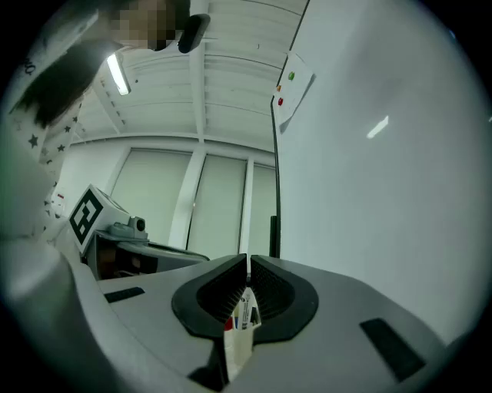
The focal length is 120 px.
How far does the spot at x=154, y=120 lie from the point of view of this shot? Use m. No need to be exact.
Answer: Roughly 1.6 meters.
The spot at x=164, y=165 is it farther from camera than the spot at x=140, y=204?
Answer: yes
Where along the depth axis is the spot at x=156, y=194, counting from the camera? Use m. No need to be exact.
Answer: I'd say 1.7 meters.
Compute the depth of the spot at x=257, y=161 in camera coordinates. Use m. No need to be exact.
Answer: The spot at x=257, y=161 sits about 2.1 meters away.
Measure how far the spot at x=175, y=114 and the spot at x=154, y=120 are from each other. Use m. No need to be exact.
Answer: I'd say 0.5 meters.
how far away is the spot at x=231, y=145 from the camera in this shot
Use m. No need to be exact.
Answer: Around 2.0 meters.
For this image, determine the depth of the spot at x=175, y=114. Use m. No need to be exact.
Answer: Around 1.6 meters.
